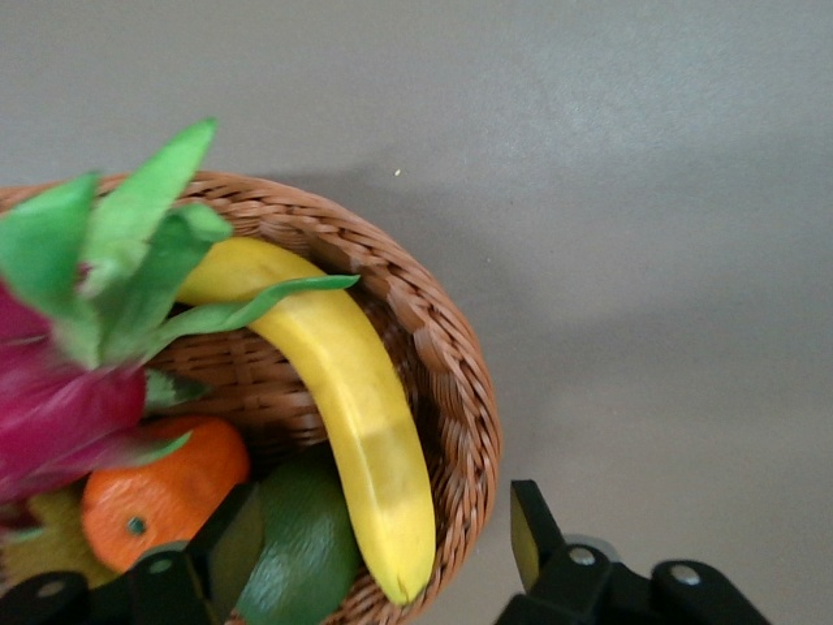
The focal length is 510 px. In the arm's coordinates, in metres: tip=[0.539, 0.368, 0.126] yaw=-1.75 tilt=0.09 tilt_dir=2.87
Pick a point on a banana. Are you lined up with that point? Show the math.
Banana: at (354, 405)
Spot straight below the gripper: (395, 419)
Offset right in the picture: about -0.018 m
Offset up in the picture: about 0.008 m
Picture right, in the arm's axes = (cos(yaw), sin(yaw)) = (cos(-1.75), sin(-1.75)) = (-0.178, -0.984)
Picture up, in the arm's axes = (-sin(yaw), cos(yaw)) = (0.984, -0.178)
Move = offset right * picture right + offset up * picture up = -0.018 * (-0.178, -0.984) + 0.008 * (0.984, -0.178) = (0.011, 0.016) m
New position = tip + move = (0.539, 0.368) + (0.011, 0.016) = (0.550, 0.384) m
Length of the move = sqrt(0.011^2 + 0.016^2) = 0.019 m
Lined up (within 0.02 m)? 0.019 < 0.02, so yes
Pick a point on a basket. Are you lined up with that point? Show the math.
Basket: at (449, 378)
Spot straight below the gripper: (395, 419)
Offset right in the picture: about 0.024 m
Offset up in the picture: about 0.019 m
Picture right, in the arm's axes = (cos(yaw), sin(yaw)) = (cos(-1.75), sin(-1.75)) = (-0.178, -0.984)
Picture up, in the arm's axes = (-sin(yaw), cos(yaw)) = (0.984, -0.178)
Move = offset right * picture right + offset up * picture up = 0.024 * (-0.178, -0.984) + 0.019 * (0.984, -0.178) = (0.014, -0.027) m
New position = tip + move = (0.539, 0.368) + (0.014, -0.027) = (0.553, 0.341) m
Length of the move = sqrt(0.014^2 + (-0.027)^2) = 0.030 m
Lined up (within 0.02 m)? 0.030 >= 0.02, so no
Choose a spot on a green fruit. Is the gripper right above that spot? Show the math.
Green fruit: at (303, 554)
Spot straight below the gripper: (395, 419)
Offset right in the picture: about -0.041 m
Offset up in the picture: about -0.057 m
Picture right, in the arm's axes = (cos(yaw), sin(yaw)) = (cos(-1.75), sin(-1.75)) = (-0.178, -0.984)
Picture up, in the arm's axes = (-sin(yaw), cos(yaw)) = (0.984, -0.178)
Move = offset right * picture right + offset up * picture up = -0.041 * (-0.178, -0.984) + (-0.057) * (0.984, -0.178) = (-0.049, 0.050) m
New position = tip + move = (0.539, 0.368) + (-0.049, 0.050) = (0.490, 0.418) m
Length of the move = sqrt((-0.049)^2 + 0.050^2) = 0.070 m
Lined up (within 0.02 m)? 0.070 >= 0.02, so no
